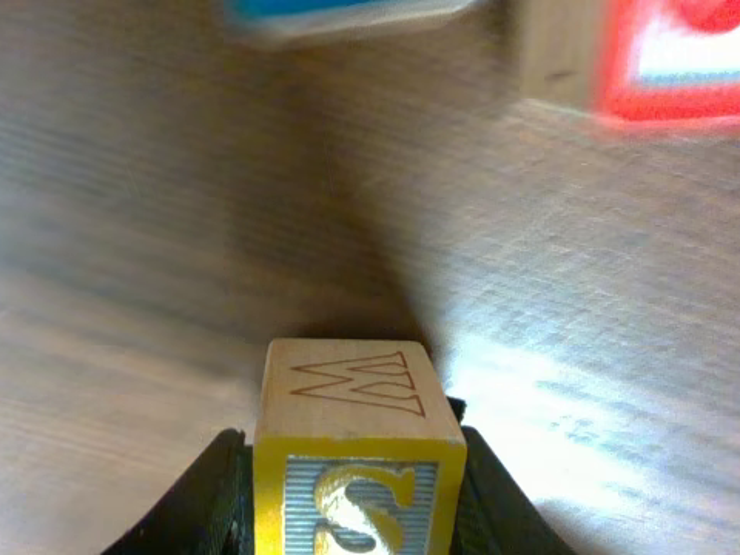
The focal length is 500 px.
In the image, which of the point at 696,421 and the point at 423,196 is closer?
the point at 423,196

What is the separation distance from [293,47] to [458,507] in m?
0.076

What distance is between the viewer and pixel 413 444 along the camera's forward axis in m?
0.074

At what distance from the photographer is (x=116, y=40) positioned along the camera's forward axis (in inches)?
3.08

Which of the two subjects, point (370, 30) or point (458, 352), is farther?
point (458, 352)

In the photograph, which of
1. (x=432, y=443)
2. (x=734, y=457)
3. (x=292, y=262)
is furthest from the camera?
(x=734, y=457)

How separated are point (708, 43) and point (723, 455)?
0.320ft

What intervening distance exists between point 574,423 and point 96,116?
0.113 metres

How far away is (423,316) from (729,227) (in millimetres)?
57

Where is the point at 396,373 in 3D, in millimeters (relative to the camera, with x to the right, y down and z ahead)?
(5, 17, 90)

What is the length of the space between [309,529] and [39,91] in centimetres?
8.6

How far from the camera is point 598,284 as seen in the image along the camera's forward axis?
0.328 ft

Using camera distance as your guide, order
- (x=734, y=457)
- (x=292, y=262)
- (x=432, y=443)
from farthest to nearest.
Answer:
(x=734, y=457)
(x=292, y=262)
(x=432, y=443)

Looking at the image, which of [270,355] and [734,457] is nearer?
[270,355]

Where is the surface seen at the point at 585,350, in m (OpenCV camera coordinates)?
(0.043, 0.015, 0.105)

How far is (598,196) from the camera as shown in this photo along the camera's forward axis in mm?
94

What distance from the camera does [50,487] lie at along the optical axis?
0.112 metres

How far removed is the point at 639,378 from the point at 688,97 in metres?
0.067

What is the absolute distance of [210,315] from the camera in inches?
3.85

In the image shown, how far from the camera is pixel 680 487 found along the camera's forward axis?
0.120 meters

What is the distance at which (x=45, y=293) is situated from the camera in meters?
0.094

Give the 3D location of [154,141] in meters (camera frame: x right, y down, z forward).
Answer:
(-0.038, -0.024, 0.085)

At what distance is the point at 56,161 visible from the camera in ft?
0.278
